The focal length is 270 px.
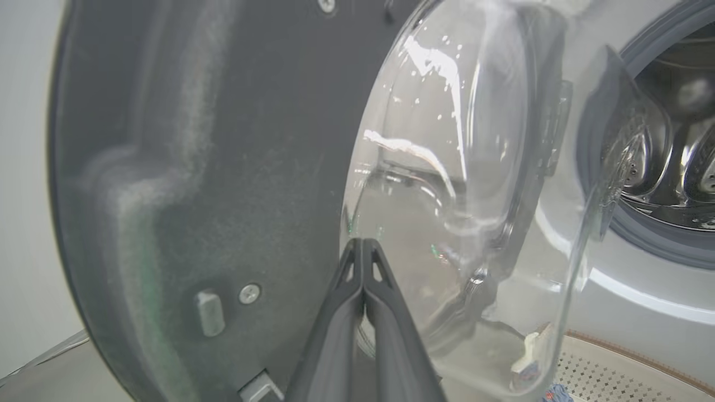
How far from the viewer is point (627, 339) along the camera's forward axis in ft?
1.438

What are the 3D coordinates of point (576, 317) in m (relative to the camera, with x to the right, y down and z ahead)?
(0.389, 0.185, 0.478)

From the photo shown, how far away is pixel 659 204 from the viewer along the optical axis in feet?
1.238

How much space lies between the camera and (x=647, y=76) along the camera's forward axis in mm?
315

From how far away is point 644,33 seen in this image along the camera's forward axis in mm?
285

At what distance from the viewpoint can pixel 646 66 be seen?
1.000 ft

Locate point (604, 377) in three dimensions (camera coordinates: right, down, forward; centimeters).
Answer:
(43.6, 29.0, 46.3)

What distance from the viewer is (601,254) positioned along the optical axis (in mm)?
435

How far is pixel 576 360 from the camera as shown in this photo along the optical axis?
48.2cm

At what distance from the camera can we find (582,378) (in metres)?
0.485

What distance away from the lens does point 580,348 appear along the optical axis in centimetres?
47.4

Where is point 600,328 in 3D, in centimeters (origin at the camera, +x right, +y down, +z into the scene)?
(42.0, 19.8, 46.0)
